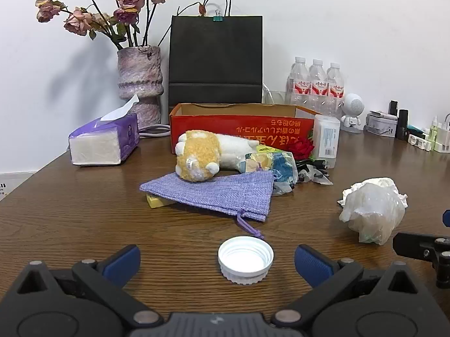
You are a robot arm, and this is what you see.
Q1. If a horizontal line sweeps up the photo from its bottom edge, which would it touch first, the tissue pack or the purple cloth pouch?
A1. The purple cloth pouch.

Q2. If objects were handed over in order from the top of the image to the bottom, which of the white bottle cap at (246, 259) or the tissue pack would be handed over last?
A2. The white bottle cap.

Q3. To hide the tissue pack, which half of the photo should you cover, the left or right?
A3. Left.

